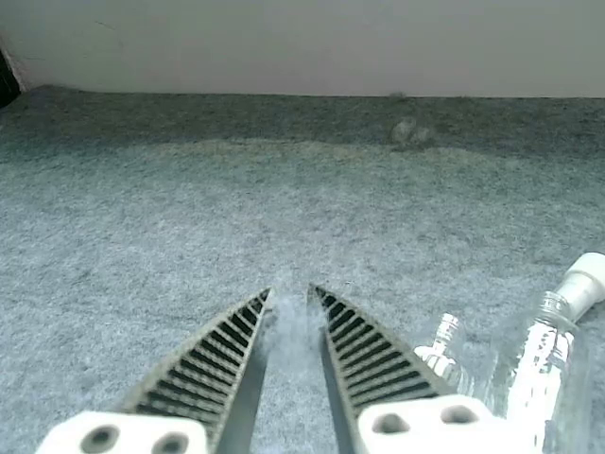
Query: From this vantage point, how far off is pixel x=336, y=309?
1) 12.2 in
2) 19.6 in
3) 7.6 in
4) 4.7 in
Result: 4
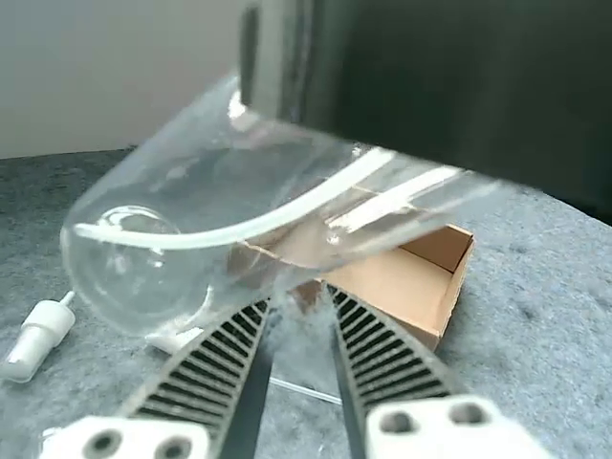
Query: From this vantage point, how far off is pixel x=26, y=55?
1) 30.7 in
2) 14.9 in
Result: 2
